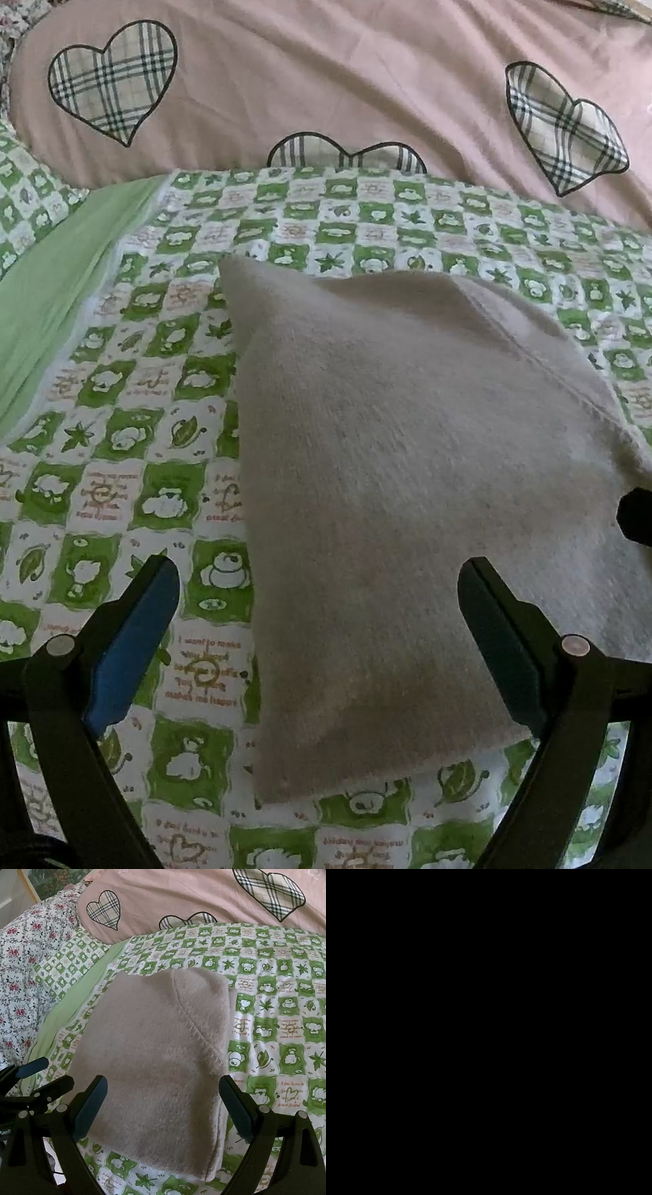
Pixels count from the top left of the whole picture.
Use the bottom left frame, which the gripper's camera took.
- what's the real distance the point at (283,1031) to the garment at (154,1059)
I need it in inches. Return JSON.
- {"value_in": 7.1}
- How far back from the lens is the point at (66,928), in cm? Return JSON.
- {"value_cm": 50.2}
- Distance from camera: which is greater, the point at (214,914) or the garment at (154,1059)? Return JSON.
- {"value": "point at (214,914)"}
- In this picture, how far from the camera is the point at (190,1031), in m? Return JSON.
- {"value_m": 0.164}
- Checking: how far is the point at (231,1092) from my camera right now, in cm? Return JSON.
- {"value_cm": 8.6}
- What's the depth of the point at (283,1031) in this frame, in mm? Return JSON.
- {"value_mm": 169}
